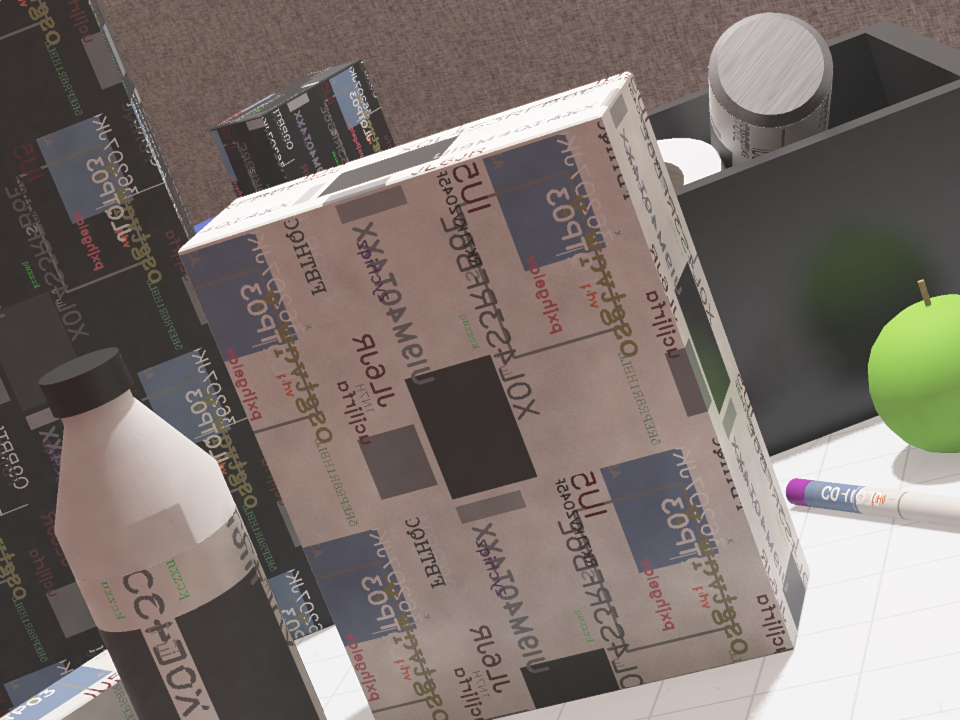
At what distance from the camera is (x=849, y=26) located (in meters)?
3.858

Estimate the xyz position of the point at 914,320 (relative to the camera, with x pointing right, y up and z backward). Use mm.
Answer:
(167, 15, -866)

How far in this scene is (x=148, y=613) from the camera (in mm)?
782

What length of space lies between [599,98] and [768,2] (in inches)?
128.96

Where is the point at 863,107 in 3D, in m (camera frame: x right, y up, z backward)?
(0.188, 0.124, -1.109)

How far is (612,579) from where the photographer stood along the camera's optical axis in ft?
2.548

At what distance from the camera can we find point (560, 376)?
2.476 ft

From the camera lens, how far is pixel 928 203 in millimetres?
932

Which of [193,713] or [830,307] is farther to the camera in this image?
[830,307]

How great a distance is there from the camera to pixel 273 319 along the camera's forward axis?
2.529 ft

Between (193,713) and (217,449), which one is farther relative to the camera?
(217,449)

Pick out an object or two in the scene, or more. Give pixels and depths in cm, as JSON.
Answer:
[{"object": "bottle", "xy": [166, 560], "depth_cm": 77.7}]

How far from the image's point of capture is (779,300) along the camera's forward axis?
36.90 inches

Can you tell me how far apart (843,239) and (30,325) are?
33.4cm

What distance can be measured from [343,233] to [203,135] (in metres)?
4.425

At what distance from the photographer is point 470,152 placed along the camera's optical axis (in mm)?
741

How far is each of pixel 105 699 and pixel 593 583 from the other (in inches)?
7.82
